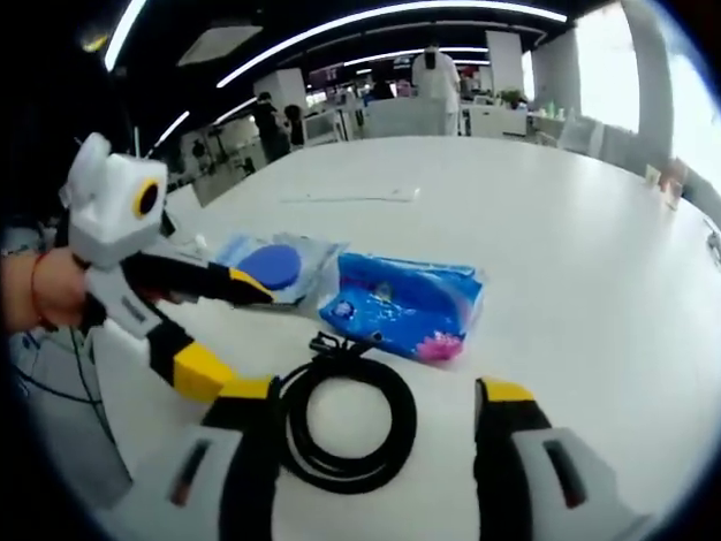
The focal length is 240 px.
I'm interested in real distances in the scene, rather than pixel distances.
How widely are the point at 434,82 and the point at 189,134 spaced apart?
5.189 meters

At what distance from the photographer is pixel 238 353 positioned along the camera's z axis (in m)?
0.218

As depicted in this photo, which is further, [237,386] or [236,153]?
[236,153]

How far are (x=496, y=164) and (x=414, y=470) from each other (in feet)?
2.021

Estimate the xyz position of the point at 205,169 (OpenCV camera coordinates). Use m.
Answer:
(-3.631, -2.342, 4.413)

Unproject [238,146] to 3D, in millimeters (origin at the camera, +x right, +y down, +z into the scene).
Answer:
(-2646, -2661, 4228)

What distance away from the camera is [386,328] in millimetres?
198

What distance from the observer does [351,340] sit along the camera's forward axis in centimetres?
20.7

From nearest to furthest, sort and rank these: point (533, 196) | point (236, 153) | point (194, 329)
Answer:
point (194, 329) < point (533, 196) < point (236, 153)

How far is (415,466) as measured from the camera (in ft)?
0.382

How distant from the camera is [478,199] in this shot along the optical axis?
354 millimetres

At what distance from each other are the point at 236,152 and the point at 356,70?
2.829 m

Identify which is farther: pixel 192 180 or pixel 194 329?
pixel 192 180

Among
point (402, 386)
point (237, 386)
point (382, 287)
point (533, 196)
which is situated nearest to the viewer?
point (237, 386)

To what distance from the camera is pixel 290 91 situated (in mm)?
4274

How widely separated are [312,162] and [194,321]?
0.668 meters

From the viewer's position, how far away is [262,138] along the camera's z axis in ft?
10.197

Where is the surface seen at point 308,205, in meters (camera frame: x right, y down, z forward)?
(-0.105, -0.130, 0.462)

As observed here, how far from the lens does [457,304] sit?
0.610 ft

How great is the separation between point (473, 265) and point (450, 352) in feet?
0.394

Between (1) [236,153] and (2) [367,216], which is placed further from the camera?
(1) [236,153]

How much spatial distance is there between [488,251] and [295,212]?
350 millimetres

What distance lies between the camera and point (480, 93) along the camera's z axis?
3.630 m
